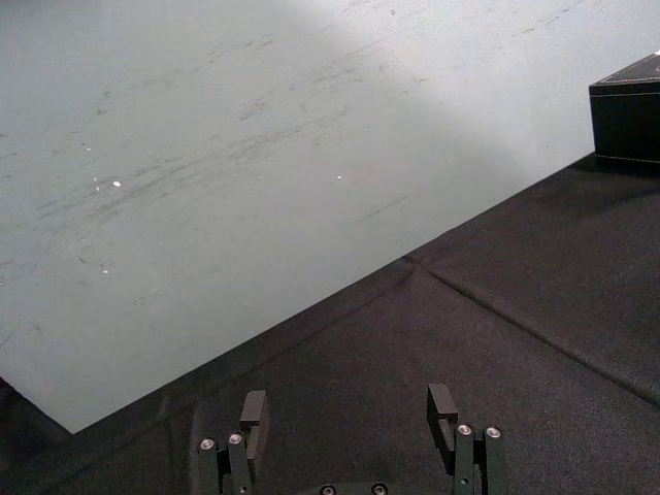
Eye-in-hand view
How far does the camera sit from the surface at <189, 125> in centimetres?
Roughly 57.2cm from the viewpoint.
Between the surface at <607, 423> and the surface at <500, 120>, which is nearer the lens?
It looks like the surface at <607, 423> is nearer.
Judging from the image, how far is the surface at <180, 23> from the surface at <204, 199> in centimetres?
Around 23.8cm, point to point.
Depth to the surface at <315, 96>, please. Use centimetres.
59.8cm from the camera.
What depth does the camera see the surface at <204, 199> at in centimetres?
Looks like 59.9cm.
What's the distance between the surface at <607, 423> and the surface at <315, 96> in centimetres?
approx 52.0cm
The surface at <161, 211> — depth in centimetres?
Around 59.1cm.
